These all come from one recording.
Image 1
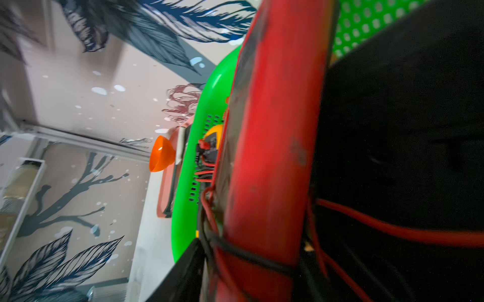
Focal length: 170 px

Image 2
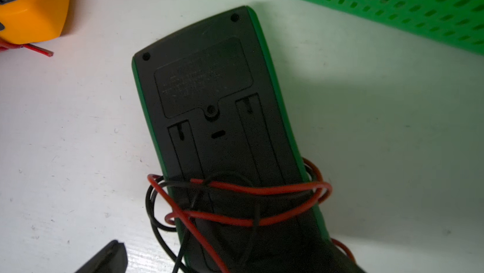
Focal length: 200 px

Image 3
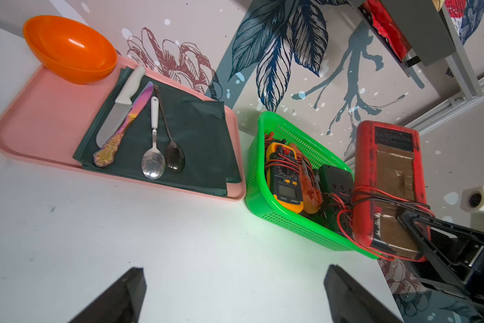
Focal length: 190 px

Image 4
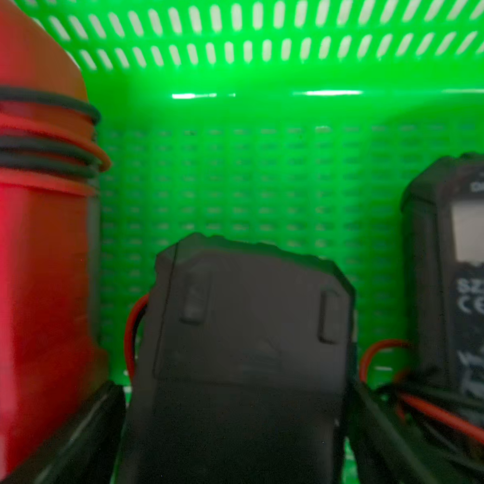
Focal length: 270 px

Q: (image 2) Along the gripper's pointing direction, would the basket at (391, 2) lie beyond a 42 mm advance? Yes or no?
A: yes
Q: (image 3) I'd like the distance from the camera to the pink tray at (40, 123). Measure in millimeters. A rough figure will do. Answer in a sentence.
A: Its depth is about 267 mm.
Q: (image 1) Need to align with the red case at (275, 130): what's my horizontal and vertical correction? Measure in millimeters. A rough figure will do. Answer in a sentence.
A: I'd say 12 mm to the right and 64 mm up.
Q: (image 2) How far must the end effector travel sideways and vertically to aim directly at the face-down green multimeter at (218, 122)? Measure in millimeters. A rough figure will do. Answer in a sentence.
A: I'd say 0 mm to the left and 43 mm up.
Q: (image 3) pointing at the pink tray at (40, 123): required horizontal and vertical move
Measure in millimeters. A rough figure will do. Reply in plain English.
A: 275 mm to the left and 17 mm up to line up with the pink tray at (40, 123).
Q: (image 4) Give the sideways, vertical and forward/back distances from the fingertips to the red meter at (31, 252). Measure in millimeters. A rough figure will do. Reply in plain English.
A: Estimate: 60 mm to the left, 49 mm up and 7 mm forward.
